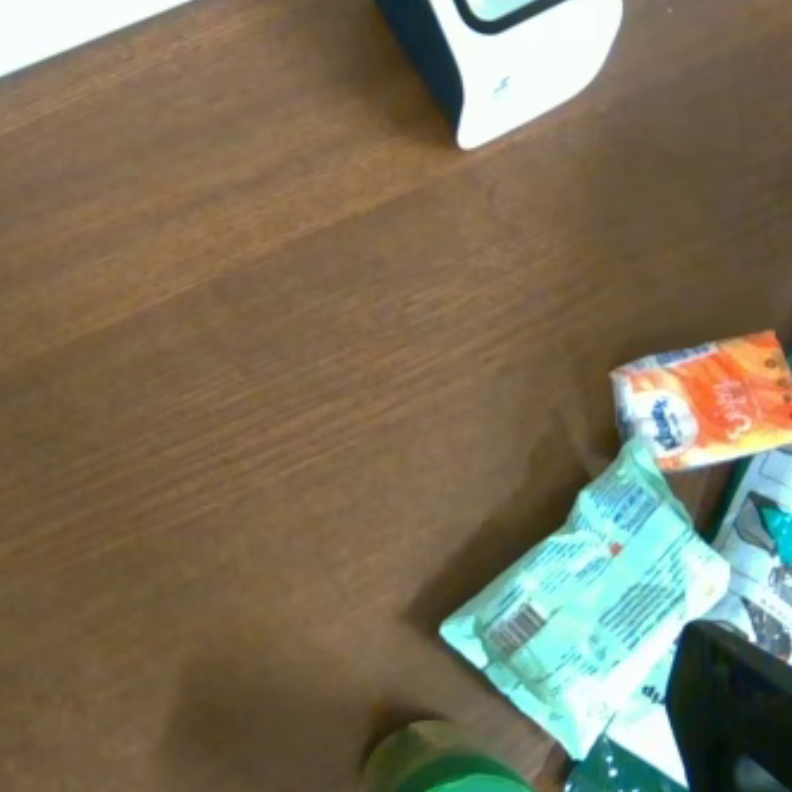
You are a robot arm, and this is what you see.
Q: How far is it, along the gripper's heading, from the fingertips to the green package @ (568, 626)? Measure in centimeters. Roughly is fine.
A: 19 centimeters
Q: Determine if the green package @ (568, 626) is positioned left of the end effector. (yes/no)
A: no
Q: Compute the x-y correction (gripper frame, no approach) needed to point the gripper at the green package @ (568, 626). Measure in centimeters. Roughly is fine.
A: 12 centimeters to the right, 17 centimeters down
